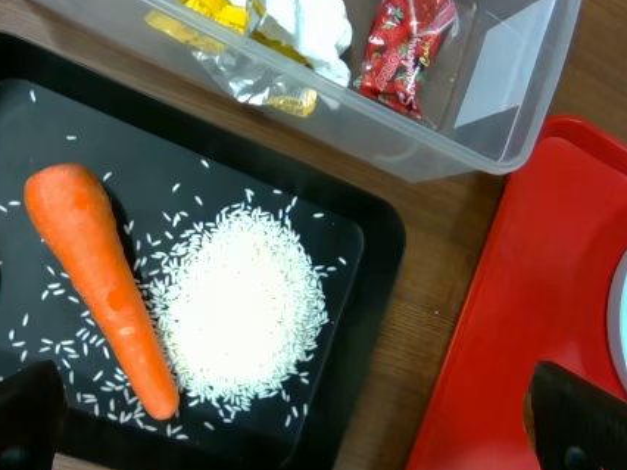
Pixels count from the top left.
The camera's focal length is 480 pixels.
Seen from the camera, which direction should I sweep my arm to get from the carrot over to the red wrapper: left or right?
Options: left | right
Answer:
right
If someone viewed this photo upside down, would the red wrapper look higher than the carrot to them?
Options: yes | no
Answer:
no
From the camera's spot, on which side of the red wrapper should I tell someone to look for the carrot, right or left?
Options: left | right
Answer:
left
